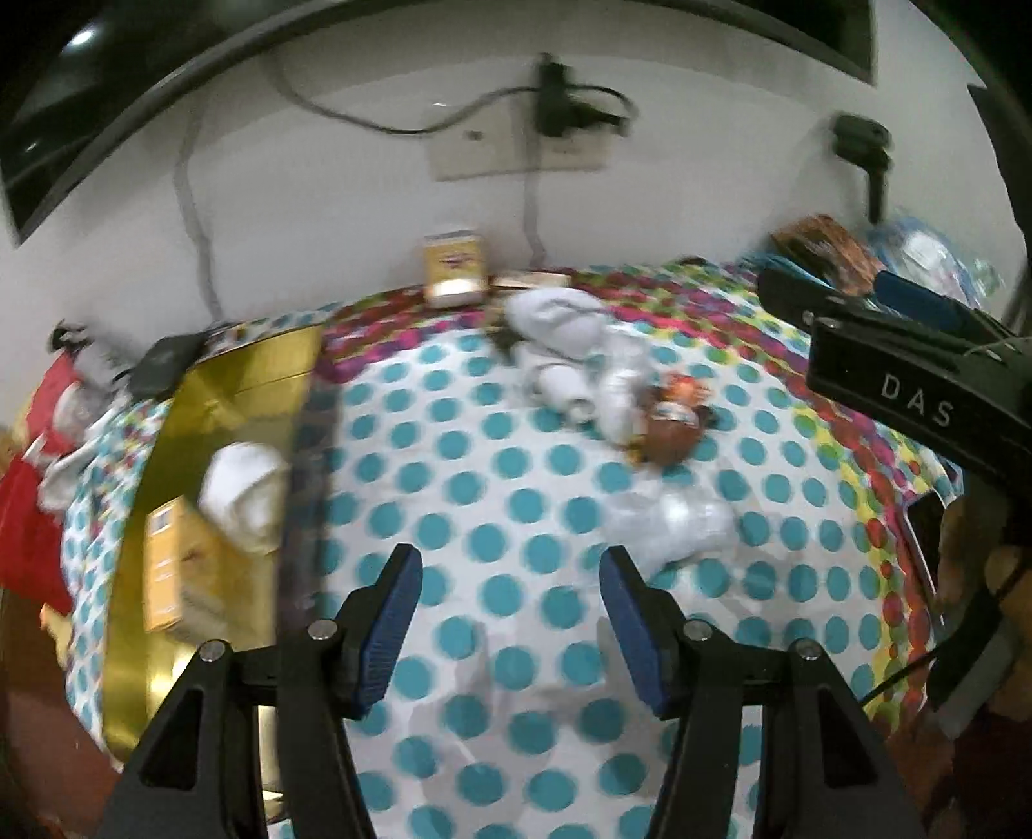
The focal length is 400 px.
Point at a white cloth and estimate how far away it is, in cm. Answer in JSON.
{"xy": [564, 321], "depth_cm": 23.5}
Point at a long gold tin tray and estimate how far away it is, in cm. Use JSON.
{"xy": [249, 392], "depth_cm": 31.2}
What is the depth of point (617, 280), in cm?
38.4
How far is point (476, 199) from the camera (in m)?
0.339
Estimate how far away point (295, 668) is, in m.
0.061
